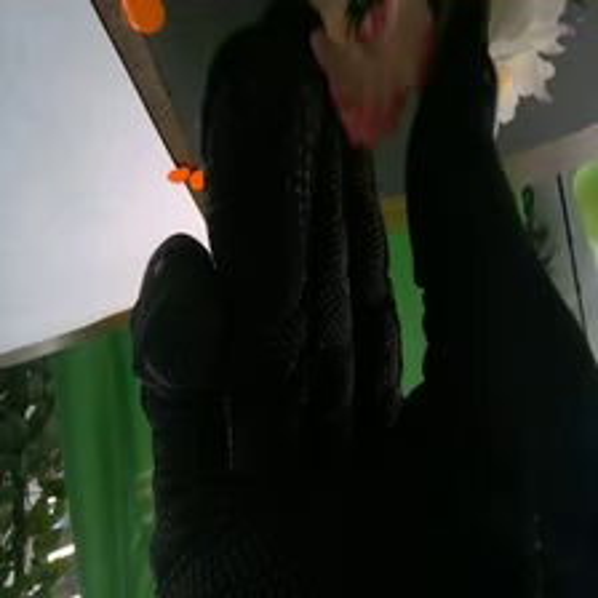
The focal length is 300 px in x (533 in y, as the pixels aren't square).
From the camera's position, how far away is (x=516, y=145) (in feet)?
1.086

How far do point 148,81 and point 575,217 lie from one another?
316.5cm

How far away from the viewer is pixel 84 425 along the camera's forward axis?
1.245 metres

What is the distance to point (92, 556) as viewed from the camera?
1.209 metres

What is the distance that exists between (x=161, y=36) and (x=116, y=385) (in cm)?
139.4

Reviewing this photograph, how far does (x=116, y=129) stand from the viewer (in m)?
0.137

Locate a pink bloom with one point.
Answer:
(367, 81)

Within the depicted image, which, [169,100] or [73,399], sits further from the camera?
[73,399]

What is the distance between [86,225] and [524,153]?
17.37 inches

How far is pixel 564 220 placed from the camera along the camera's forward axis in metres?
2.347

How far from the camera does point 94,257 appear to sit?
23.0cm

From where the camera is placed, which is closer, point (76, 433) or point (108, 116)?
point (108, 116)

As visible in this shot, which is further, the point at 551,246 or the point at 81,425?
the point at 551,246

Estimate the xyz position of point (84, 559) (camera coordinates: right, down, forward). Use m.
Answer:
(-0.880, 0.596, 1.207)

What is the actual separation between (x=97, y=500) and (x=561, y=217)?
3233 millimetres

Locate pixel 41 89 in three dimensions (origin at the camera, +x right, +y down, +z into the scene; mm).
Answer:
(-97, -43, 111)

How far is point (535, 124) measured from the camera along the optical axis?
0.303 metres

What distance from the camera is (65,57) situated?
105mm
